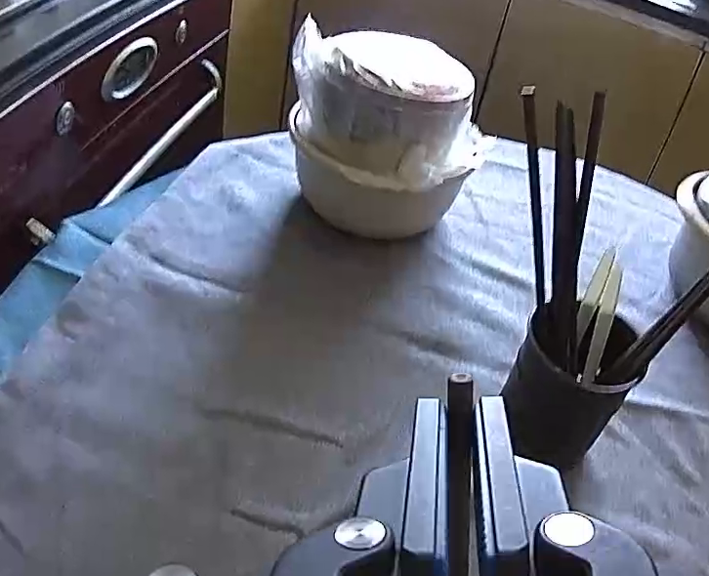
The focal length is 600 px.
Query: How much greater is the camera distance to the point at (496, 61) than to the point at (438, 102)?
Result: 67.8 cm.
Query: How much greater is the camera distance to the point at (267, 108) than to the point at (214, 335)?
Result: 72.2 cm.
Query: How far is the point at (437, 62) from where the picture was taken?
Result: 51.2 cm.
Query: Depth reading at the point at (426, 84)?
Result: 47.5 cm.
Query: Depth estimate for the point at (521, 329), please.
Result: 49.7 cm.
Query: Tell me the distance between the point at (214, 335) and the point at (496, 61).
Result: 94.6 cm.
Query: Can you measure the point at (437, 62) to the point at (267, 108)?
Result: 72.3 cm.
